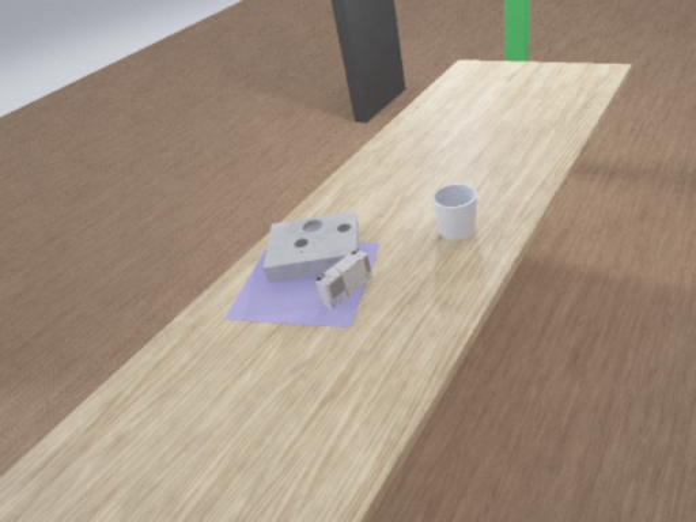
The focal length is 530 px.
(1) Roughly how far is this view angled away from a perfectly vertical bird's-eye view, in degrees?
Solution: 52°
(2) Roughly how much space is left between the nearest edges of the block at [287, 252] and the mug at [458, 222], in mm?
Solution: 172 mm
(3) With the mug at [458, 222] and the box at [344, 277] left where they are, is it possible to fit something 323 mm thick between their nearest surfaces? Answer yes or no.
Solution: no
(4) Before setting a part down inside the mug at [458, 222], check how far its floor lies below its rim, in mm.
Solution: 84 mm
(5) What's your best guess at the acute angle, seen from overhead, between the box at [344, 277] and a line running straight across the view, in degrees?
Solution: 43°
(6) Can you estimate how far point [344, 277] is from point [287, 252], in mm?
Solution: 174 mm
